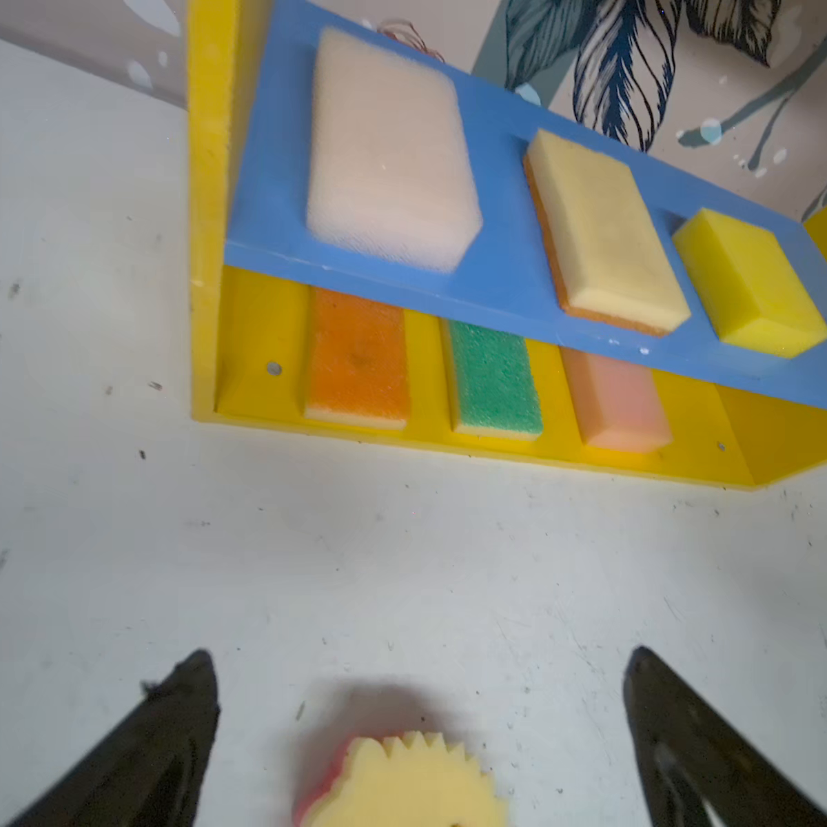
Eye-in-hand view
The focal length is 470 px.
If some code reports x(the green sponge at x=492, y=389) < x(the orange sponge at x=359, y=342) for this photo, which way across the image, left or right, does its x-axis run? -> left
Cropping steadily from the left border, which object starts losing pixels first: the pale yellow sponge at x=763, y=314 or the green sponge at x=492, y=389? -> the green sponge
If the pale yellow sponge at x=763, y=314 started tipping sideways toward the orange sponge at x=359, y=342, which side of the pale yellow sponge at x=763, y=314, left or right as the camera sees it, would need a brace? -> left
